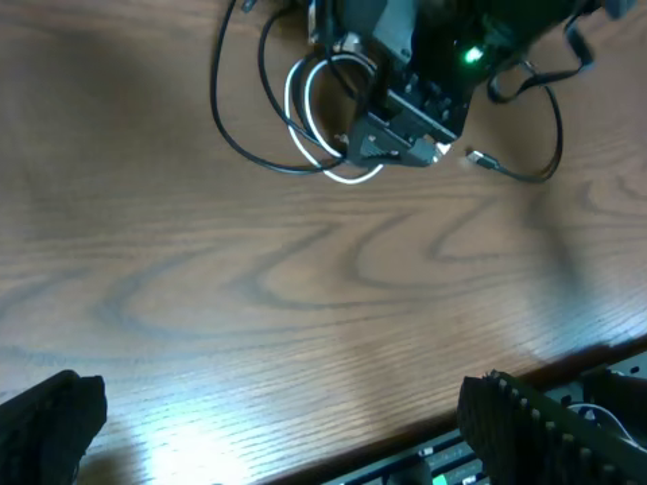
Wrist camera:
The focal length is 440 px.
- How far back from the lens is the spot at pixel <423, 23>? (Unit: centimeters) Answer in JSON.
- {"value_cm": 29.1}
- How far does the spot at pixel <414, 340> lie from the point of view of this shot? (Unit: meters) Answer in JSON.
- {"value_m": 0.430}
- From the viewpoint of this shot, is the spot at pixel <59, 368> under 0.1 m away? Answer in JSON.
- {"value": false}
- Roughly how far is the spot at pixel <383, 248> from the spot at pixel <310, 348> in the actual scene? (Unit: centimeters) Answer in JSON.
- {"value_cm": 11.9}
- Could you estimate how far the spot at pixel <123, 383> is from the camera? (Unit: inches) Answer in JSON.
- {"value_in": 12.4}
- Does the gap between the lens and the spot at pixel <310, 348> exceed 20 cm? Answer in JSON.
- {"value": true}
